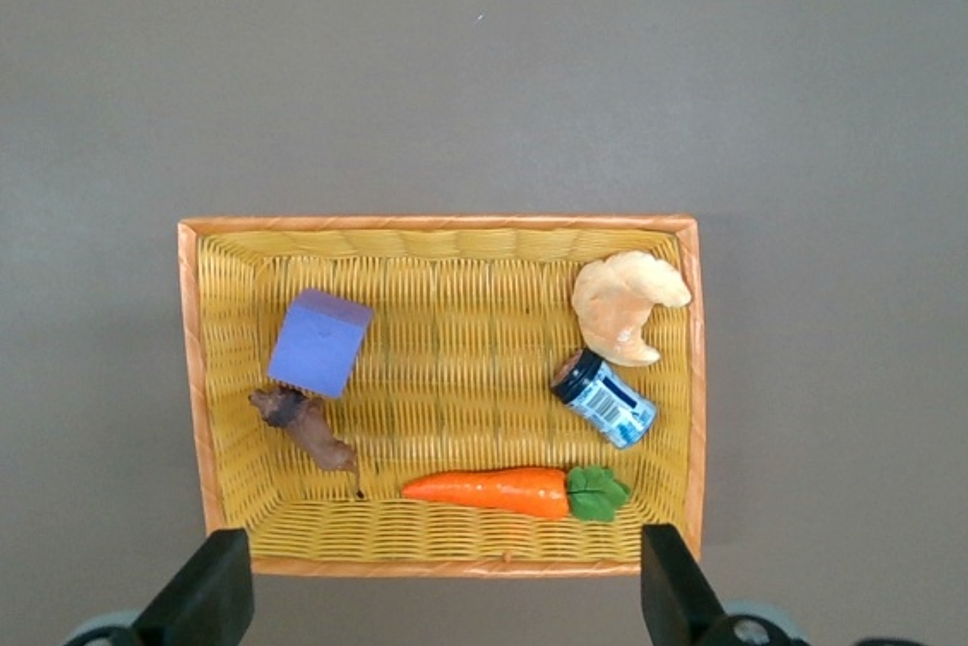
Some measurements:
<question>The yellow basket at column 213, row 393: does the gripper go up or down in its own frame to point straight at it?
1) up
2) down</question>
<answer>2) down</answer>
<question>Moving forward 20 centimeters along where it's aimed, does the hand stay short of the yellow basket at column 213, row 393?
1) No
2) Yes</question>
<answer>2) Yes</answer>
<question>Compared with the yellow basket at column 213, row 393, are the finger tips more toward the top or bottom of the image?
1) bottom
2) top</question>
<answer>1) bottom</answer>
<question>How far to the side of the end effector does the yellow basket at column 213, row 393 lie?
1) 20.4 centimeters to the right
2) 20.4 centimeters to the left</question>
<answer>2) 20.4 centimeters to the left</answer>
